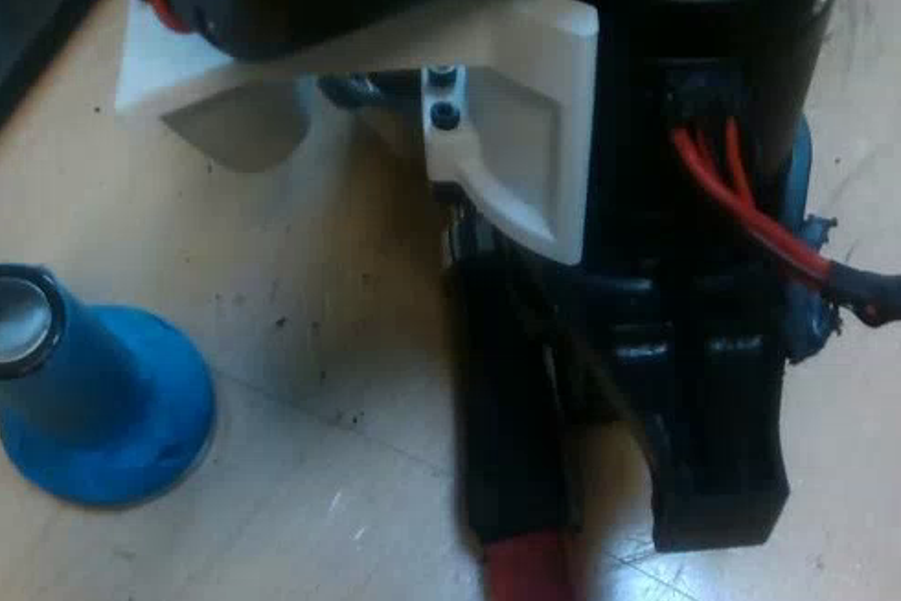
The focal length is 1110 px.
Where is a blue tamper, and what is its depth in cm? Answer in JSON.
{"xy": [94, 392], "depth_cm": 24.0}
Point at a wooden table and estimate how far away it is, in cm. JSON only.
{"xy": [315, 594], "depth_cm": 27.8}
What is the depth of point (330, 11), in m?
0.139
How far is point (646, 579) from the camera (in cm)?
28.6
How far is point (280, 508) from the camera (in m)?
0.282
